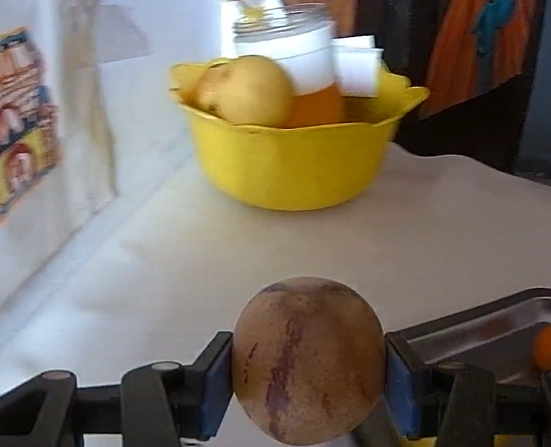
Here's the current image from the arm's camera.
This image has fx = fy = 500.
please estimate depth for the metal tray near (493, 329)
(Unit: mm) Leave out the unit.
=> 300
I wonder if the round brown fruit near (308, 359) is further away from the camera than the white label near (290, 52). (Y/N)
=> N
What's the depth of the point at (370, 109) in this frame, in mm? Leave out the unit.
=> 449
Looking at this photo, what's the depth of the yellow bowl near (295, 159), in mm? Leave out the unit.
=> 365
Which is the far one, the yellow pear near (246, 90) or the point at (405, 35)?
=> point at (405, 35)
